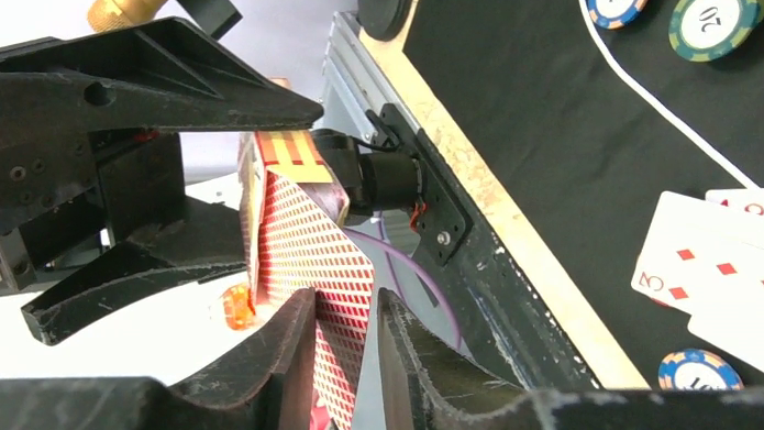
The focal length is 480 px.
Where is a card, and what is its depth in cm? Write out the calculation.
Pixel: (704, 271)
Opposite edges: (706, 312), (738, 211)
Apparent size = sqrt((738 - 706)**2 + (312 - 211)**2) = 106 px
Physical size ~ 5.8 cm
Distance = focal length * physical size / apparent size = 480 * 5.8 / 106 = 26.3 cm
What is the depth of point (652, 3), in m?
0.28
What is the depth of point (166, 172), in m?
0.24
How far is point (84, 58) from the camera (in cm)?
17.1
